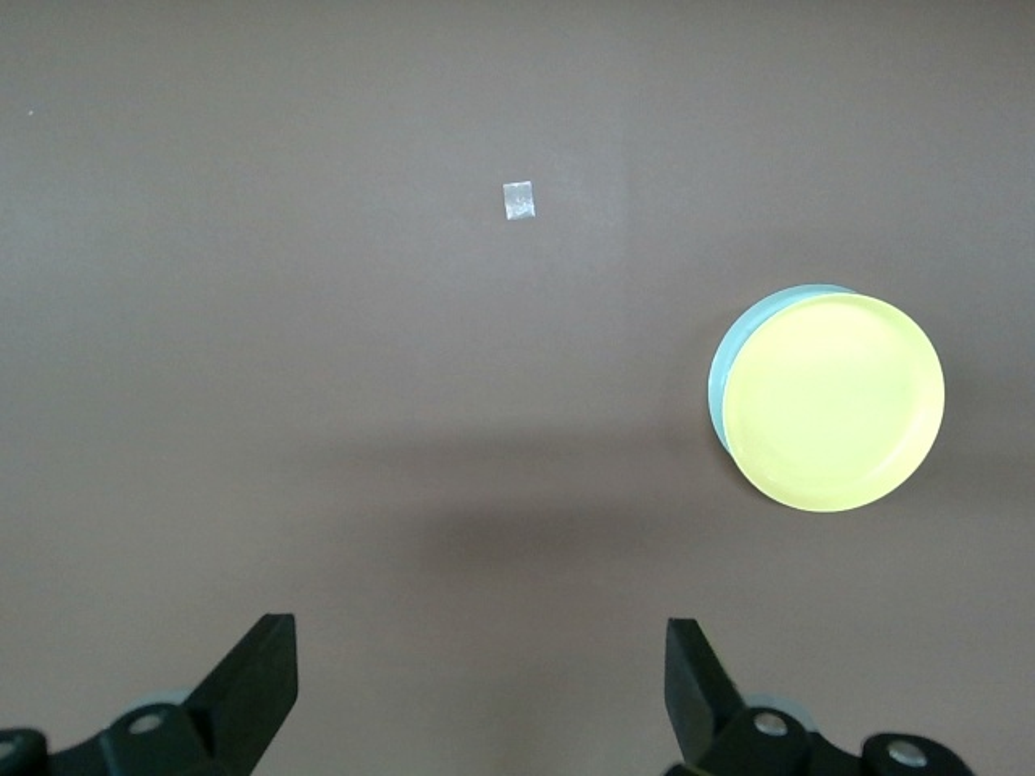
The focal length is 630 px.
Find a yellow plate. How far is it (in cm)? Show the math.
Pixel: (835, 387)
Edge pixels: (753, 482), (914, 321)
Span in pixels = sqrt((914 - 753)^2 + (482 - 321)^2) = 228 px
Real span: about 18.2 cm
Distance = focal length * real span / span in pixels = 630 * 18.2 / 228 = 50.3 cm
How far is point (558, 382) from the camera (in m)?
0.55
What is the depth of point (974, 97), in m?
0.51
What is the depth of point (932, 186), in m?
0.52
